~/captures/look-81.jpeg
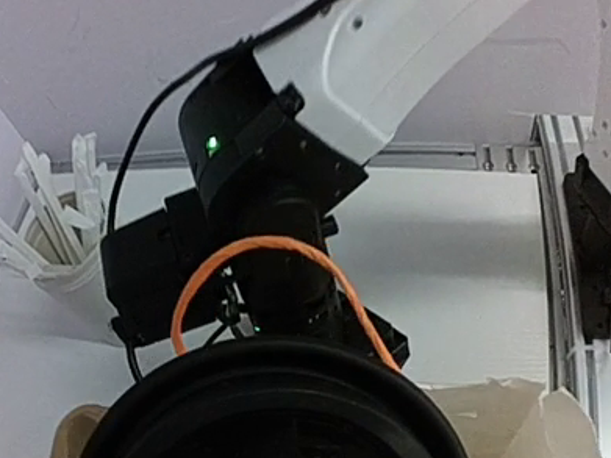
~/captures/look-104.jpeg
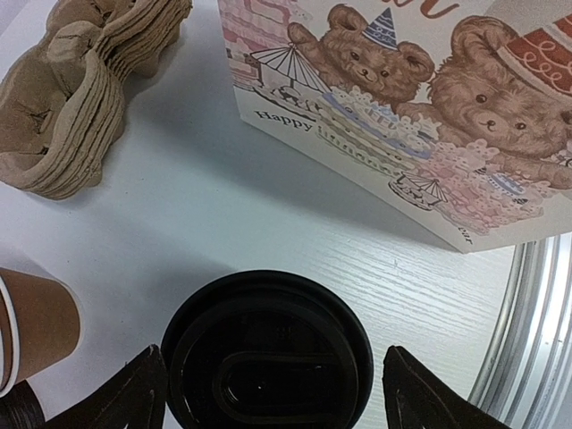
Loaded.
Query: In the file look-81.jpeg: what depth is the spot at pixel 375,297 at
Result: 54.2 cm
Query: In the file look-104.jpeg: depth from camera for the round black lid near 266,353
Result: 9.7 cm
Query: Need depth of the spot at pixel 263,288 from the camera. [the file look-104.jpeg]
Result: 11.0 cm
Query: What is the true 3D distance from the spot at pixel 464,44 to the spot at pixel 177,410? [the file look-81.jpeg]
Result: 17.8 cm
